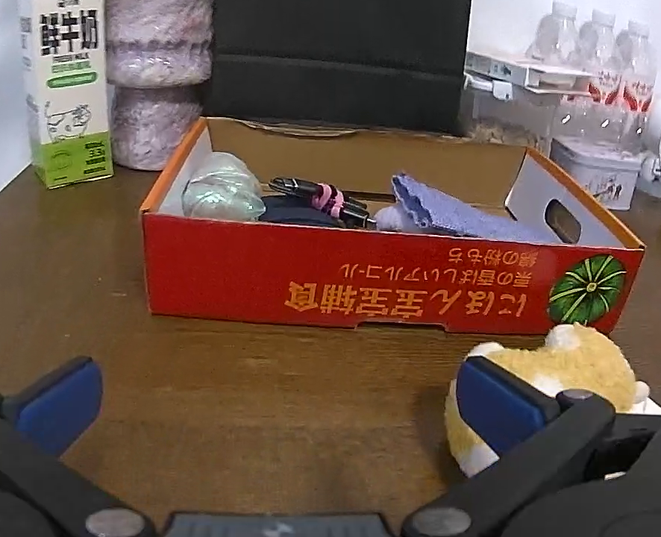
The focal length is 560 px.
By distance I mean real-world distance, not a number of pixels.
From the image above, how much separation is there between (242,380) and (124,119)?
14.21 inches

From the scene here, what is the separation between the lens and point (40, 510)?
61mm

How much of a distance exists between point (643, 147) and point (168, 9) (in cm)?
64.1

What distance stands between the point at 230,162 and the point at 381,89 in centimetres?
21.4

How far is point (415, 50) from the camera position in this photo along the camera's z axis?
1.720 ft

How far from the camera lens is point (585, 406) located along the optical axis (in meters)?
0.10

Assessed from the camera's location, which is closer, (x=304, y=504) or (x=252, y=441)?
(x=304, y=504)

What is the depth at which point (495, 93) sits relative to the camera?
0.54 meters

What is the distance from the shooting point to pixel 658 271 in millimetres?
472

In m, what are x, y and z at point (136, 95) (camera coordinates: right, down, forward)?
(-0.196, -0.175, 0.522)

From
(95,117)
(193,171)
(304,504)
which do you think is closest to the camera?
(304,504)

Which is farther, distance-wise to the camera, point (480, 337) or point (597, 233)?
point (597, 233)

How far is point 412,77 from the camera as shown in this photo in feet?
1.76

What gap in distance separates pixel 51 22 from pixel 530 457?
0.51m

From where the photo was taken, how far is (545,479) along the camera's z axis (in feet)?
0.24

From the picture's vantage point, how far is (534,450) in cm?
8.2

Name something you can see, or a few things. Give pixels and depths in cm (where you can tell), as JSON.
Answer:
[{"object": "plush toy", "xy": [567, 384]}, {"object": "red cardboard box", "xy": [388, 276], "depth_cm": 33.0}]

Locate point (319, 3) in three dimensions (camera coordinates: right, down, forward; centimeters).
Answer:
(-0.7, -25.8, 50.0)
